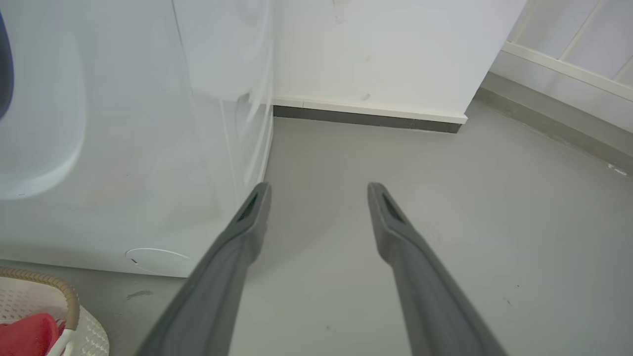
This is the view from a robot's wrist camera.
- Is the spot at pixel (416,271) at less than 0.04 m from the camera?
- no
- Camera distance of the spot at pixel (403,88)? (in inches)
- approximately 32 in
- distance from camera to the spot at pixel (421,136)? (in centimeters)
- approximately 88 cm
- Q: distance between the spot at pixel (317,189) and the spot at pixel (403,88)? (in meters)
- approximately 0.46 m
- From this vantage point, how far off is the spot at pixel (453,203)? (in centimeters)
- approximately 66 cm
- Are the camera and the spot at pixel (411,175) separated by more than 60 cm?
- yes
